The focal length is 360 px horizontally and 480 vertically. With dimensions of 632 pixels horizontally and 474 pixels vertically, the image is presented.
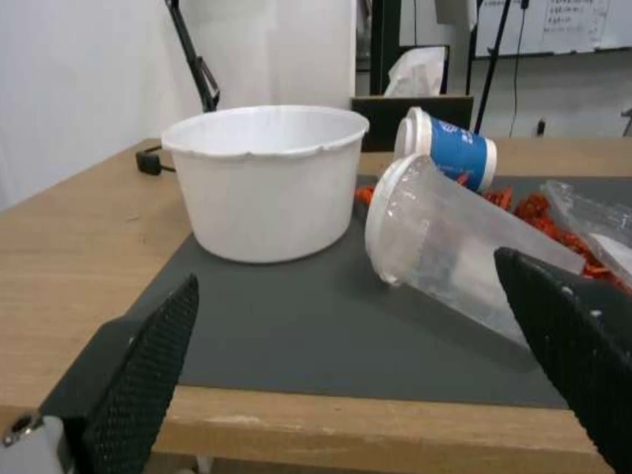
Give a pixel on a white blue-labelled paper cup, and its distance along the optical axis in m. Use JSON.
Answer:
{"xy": [450, 149], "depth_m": 0.462}

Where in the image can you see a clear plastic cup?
(446, 257)

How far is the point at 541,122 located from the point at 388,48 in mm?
2311

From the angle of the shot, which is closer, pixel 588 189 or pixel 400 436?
pixel 400 436

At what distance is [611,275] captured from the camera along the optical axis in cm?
28.0

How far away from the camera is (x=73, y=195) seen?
0.56m

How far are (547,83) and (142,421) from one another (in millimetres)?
3075

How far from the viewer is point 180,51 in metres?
0.79

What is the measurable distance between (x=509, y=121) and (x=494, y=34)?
20.76 inches

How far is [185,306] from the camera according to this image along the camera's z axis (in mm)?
106

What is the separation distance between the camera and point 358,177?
1.893 feet

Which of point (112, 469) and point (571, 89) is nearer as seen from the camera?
point (112, 469)

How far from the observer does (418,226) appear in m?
0.27

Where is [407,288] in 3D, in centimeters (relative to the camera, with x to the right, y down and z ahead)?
(8.1, 3.4, 31.8)

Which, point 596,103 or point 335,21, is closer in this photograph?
point 335,21

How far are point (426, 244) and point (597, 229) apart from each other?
201mm

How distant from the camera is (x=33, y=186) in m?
0.92

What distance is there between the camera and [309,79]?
73.4cm

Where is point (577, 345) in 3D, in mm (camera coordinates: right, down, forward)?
(60, 19, 82)

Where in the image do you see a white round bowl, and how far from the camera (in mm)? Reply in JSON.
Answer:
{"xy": [270, 180], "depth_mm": 317}
